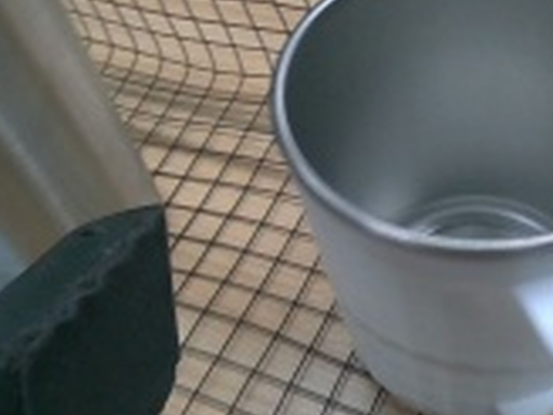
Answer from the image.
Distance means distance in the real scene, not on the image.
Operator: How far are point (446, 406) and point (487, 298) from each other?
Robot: about 66 millimetres
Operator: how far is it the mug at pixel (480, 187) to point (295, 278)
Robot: about 68 millimetres
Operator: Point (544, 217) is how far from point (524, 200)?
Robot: about 8 millimetres
